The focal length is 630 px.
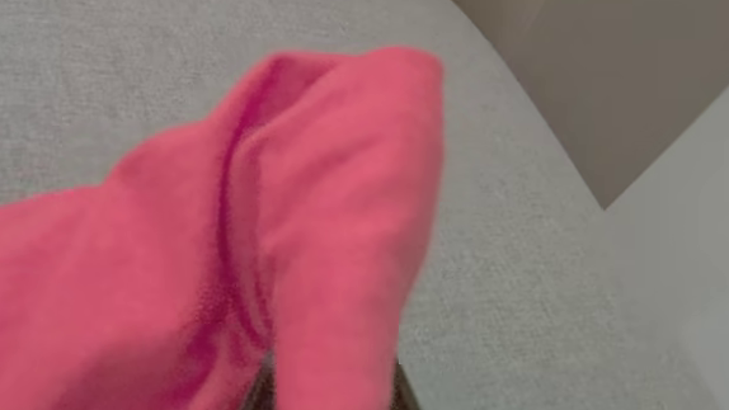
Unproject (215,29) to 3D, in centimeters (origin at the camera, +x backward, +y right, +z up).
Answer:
(-29.0, -6.7, 7.9)

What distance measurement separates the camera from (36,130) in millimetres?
215

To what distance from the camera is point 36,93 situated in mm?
226

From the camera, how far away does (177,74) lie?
0.852 feet

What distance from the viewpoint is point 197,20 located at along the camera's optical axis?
0.289 meters

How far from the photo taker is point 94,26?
10.28 inches

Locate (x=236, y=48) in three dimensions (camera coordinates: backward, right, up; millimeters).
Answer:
(-285, -57, 69)

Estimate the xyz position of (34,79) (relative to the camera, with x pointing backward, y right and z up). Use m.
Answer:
(-0.230, -0.122, 0.047)

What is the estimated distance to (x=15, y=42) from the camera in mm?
239

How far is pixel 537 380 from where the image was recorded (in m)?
0.229

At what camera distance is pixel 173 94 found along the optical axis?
0.821 feet

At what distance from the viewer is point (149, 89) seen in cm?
24.7
